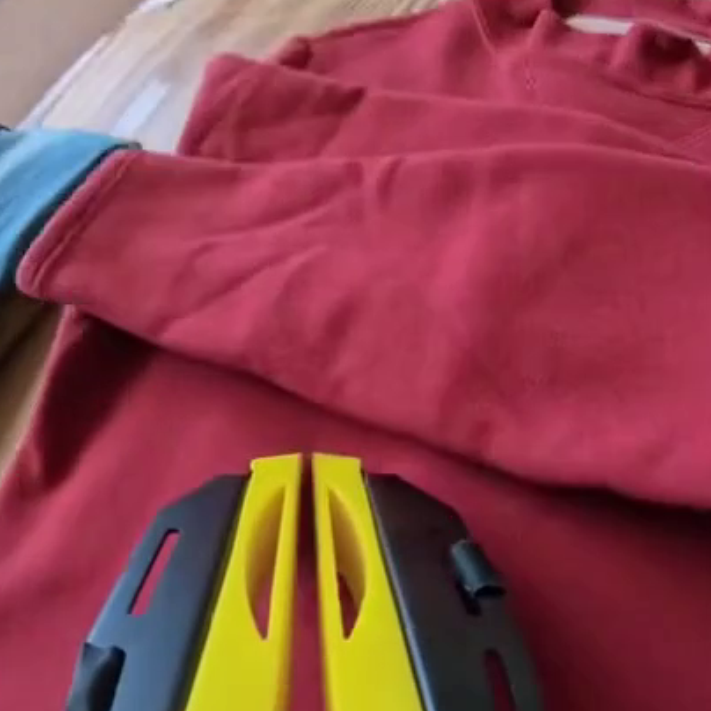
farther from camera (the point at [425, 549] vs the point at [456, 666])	the point at [425, 549]
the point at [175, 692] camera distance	2.2 inches
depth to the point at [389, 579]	3.2 inches
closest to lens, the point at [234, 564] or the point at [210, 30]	the point at [234, 564]
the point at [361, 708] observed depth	2.3 inches
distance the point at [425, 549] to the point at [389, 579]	0.4 inches
